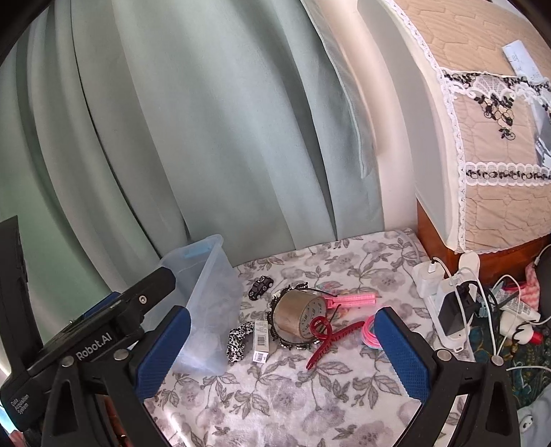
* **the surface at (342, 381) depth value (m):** 0.271
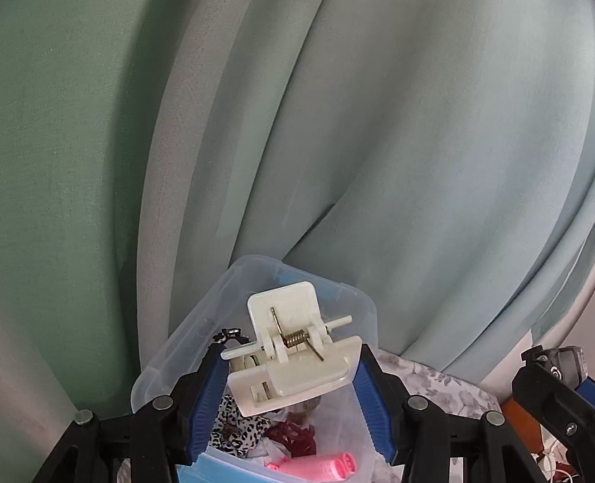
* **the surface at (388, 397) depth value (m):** 0.074
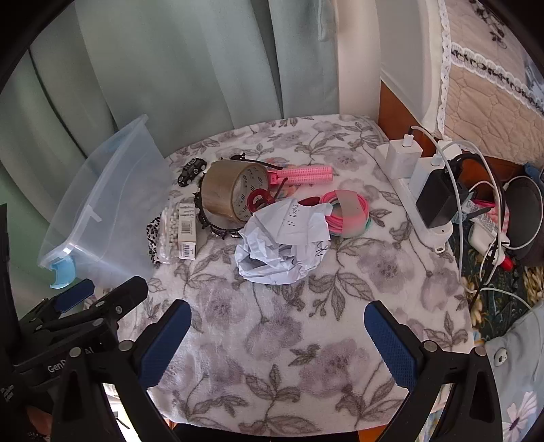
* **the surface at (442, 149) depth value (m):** 0.200
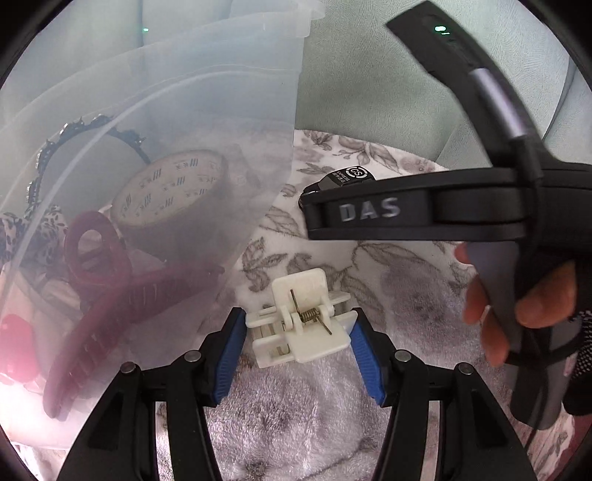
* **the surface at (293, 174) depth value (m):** 0.207
